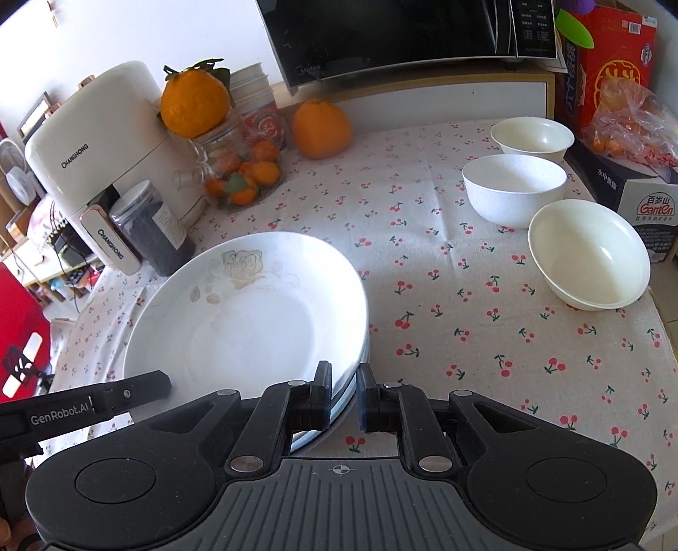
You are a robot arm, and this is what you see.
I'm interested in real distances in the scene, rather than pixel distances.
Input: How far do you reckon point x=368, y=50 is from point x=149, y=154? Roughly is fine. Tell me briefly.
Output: About 35 cm, straight-line.
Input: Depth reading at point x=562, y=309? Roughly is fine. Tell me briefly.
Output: Roughly 22 cm from the viewpoint.
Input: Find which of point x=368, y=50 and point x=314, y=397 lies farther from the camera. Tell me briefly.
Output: Probably point x=368, y=50.
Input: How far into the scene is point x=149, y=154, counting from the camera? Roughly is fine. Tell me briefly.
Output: I'd say 38 cm.
